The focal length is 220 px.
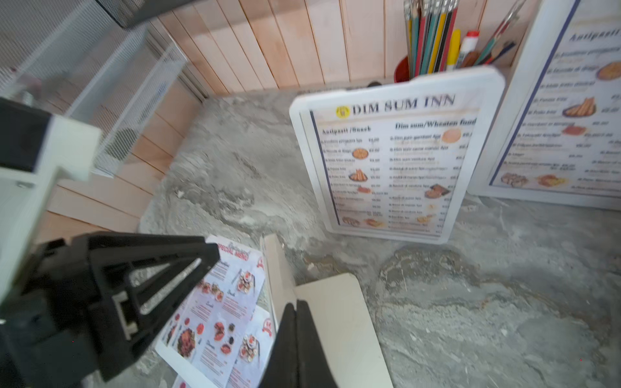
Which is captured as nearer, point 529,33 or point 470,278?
point 529,33

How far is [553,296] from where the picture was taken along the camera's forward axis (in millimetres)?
244

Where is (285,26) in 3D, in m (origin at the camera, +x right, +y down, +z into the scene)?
(-0.026, -0.330, 0.463)

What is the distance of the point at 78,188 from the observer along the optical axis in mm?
485

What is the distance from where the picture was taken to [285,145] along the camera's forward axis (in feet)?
1.613

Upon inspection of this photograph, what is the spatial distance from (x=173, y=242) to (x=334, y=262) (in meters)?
0.246

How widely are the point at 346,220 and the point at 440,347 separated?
178 millimetres

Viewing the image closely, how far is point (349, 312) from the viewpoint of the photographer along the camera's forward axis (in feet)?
1.000

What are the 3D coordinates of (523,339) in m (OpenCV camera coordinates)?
(0.249, 0.152, 0.239)

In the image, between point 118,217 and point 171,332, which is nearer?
point 171,332

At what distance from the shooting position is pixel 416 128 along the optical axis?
0.193 metres

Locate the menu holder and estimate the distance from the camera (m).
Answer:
(339, 319), 0.305 m

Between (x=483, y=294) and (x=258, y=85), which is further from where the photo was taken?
(x=258, y=85)

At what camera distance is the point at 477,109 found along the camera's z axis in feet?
0.550

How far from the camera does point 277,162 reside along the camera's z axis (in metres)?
0.477

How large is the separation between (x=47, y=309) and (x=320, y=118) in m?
0.213

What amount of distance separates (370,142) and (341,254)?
0.631 ft

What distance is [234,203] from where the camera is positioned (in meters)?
0.474
